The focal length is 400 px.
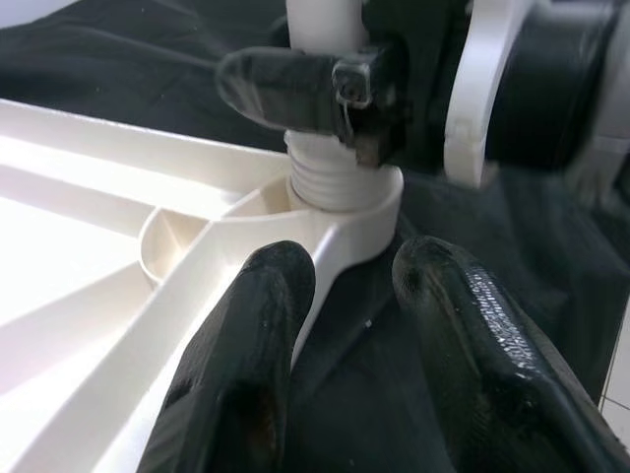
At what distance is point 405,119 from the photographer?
0.352ft

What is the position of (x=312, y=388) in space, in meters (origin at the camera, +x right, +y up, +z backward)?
(-0.002, -0.060, -0.155)

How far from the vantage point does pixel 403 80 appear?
0.10 metres

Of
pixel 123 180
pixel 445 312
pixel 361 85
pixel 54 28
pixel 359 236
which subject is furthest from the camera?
pixel 54 28

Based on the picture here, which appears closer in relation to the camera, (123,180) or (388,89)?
(388,89)

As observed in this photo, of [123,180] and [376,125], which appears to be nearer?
[376,125]

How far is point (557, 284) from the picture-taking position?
0.582ft

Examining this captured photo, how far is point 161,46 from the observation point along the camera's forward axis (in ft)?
1.24

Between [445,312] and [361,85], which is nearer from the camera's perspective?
[445,312]

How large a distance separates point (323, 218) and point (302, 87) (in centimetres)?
7.4

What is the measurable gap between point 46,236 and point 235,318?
200 millimetres

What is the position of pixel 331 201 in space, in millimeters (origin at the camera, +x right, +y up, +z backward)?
(5, 15, -167)

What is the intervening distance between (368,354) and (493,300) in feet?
0.34

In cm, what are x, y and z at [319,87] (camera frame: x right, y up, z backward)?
(0.0, 3.9, -10.2)

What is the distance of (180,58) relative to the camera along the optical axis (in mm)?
354

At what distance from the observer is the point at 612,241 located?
0.19 m

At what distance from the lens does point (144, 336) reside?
143 millimetres

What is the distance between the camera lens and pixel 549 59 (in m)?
0.09

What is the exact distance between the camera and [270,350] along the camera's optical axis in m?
0.06

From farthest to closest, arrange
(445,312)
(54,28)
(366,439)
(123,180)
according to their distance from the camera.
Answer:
(54,28) > (123,180) > (366,439) > (445,312)

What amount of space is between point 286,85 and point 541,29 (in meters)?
0.06

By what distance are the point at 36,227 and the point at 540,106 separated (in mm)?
246

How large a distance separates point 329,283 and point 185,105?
193 mm
